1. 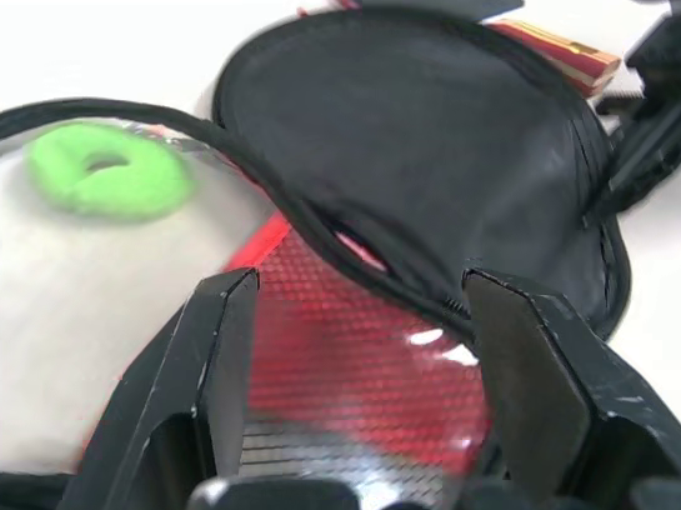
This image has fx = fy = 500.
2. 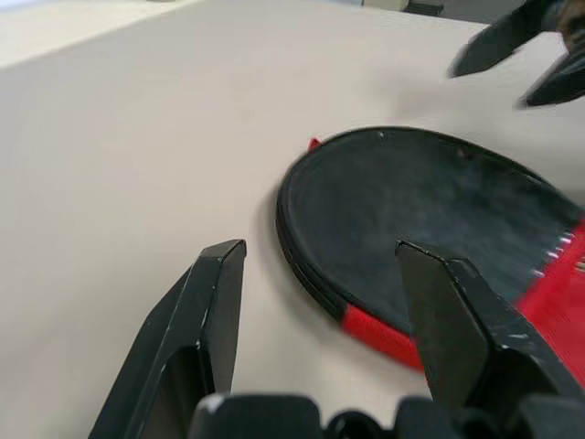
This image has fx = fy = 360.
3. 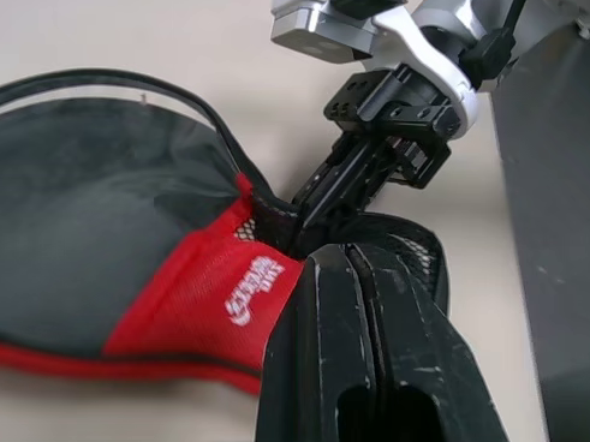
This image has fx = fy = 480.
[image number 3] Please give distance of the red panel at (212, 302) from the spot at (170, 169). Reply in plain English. The vector from the red panel at (212, 302) to the spot at (170, 169) has a length of 9.2 centimetres.
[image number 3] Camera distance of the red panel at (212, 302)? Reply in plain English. The camera sees the red panel at (212, 302) at a depth of 20.5 centimetres.
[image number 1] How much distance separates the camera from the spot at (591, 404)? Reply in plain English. The spot at (591, 404) lies at roughly 6.2 centimetres from the camera.
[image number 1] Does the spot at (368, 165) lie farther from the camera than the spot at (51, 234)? Yes
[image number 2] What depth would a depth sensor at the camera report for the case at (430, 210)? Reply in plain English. Measured from the camera, the case at (430, 210) is 22.3 centimetres away.
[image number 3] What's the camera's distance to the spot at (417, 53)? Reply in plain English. Measured from the camera, the spot at (417, 53) is 21.1 centimetres away.
